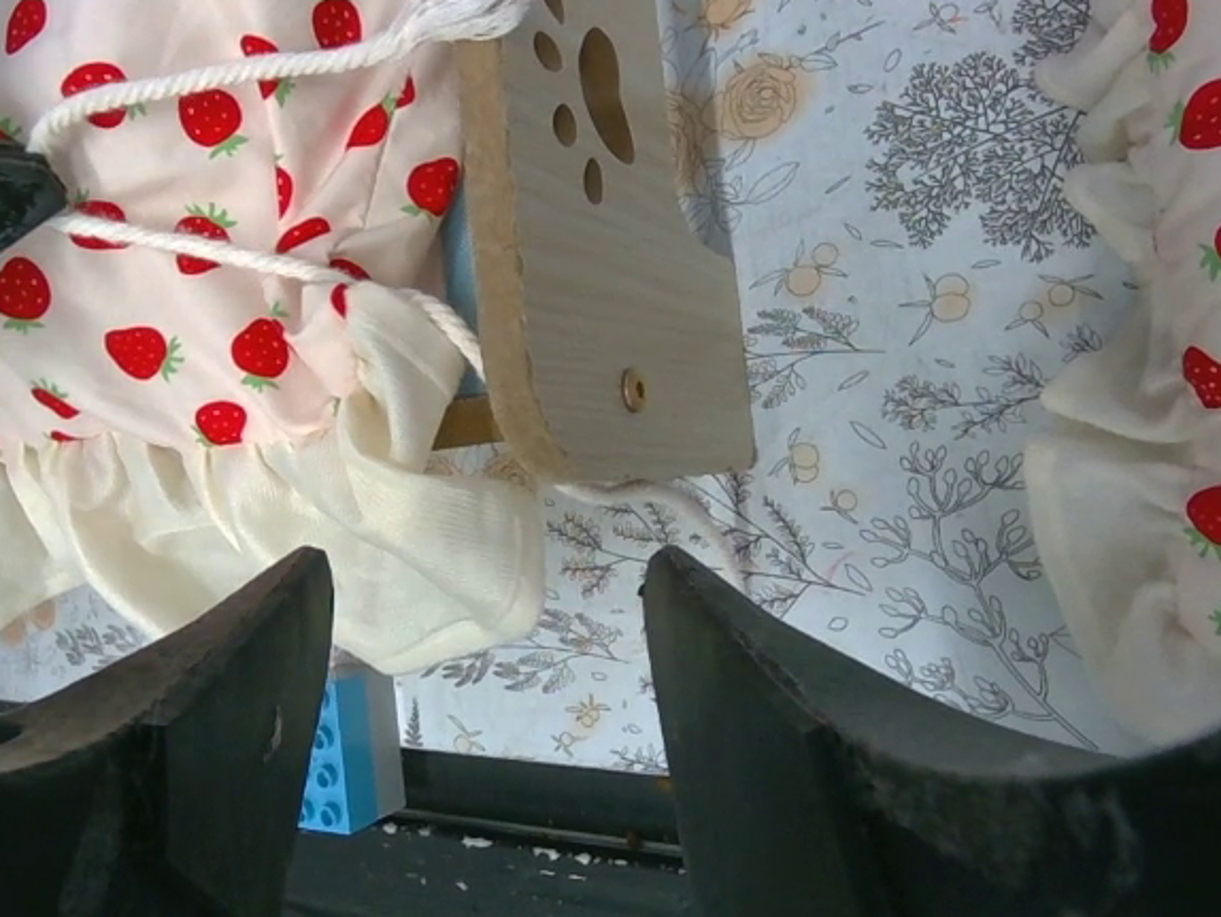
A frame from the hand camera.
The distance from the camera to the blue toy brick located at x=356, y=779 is 0.39 metres.
